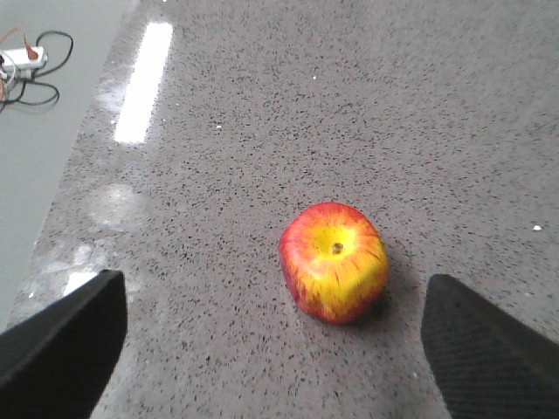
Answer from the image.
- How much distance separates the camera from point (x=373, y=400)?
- 28.1 centimeters
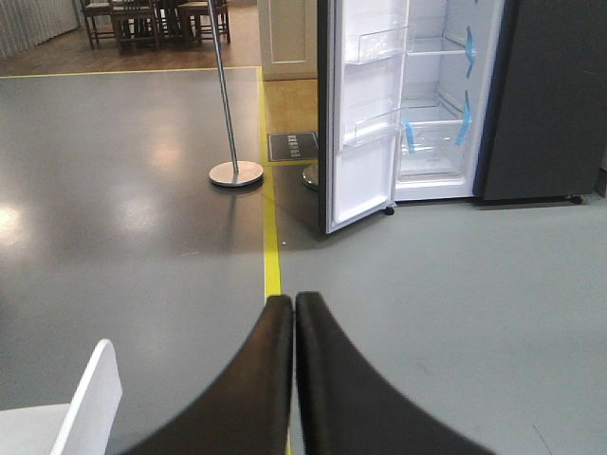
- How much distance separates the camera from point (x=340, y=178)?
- 167.4 centimeters
